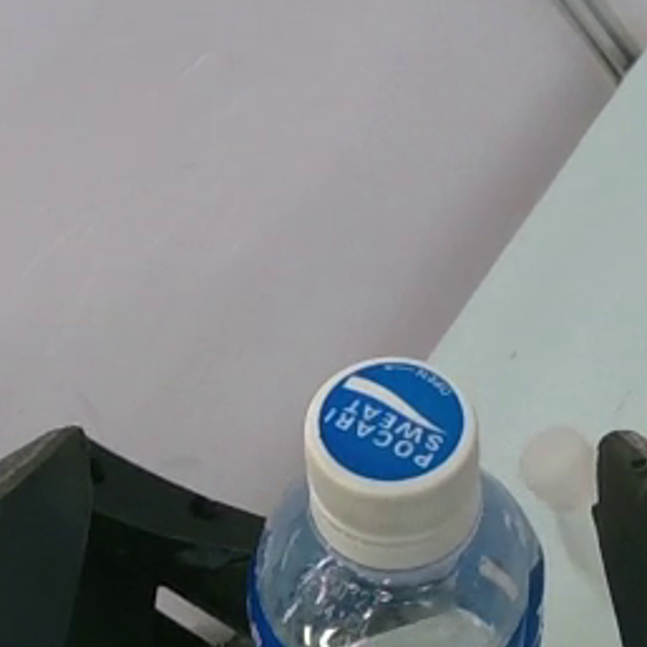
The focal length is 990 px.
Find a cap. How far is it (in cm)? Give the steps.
Location: (391, 434)
Edges: (392, 358), (392, 570)
Apparent span = 570 - 358 = 212 px
True span ≈ 3.6 cm
Distance from the camera = focal length * true span / apparent span = 990 * 3.6 / 212 = 16.8 cm
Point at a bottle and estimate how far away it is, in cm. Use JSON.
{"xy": [396, 592], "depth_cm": 17.5}
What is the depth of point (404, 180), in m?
0.957
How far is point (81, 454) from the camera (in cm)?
14.5
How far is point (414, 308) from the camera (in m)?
0.990
